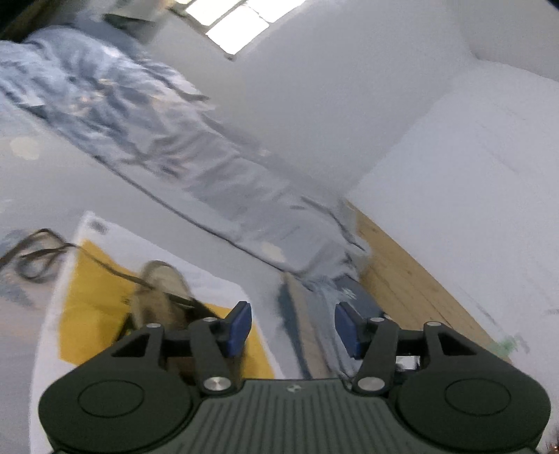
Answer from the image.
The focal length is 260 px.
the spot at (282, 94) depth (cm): 129.6
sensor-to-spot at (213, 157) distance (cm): 87.9
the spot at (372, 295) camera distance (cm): 126.7
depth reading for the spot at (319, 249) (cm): 110.1
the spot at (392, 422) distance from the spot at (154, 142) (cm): 85.7
